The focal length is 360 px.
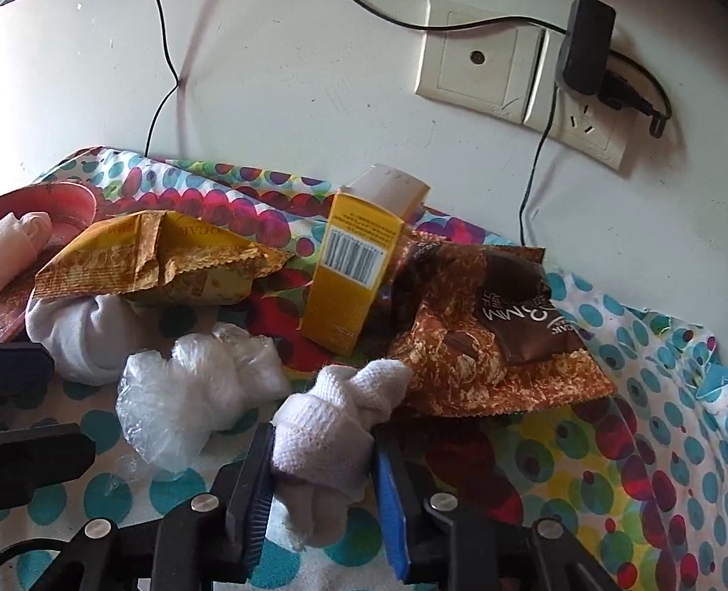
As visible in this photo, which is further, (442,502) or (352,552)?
(352,552)

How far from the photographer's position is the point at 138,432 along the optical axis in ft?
0.353

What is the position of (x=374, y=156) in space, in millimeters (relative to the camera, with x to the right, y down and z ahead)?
(11, -121, 298)

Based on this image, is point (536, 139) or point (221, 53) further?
point (221, 53)

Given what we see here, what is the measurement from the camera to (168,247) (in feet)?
0.469

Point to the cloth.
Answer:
(708, 472)

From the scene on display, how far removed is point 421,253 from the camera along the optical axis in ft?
0.609

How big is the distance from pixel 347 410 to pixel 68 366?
129 millimetres

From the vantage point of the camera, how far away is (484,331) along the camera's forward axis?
0.519 ft

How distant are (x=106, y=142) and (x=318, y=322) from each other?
1.429ft

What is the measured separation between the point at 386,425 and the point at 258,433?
42 millimetres

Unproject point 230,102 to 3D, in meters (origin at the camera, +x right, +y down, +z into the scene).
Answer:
(-0.124, -0.194, 0.304)

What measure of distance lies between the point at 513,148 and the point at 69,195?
1.308ft

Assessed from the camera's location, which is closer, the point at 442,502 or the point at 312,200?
the point at 442,502

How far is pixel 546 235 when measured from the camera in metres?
0.283

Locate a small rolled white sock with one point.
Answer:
(325,436)

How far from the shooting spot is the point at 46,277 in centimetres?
12.3

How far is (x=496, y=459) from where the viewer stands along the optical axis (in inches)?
6.05

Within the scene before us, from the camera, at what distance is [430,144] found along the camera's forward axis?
0.278 meters
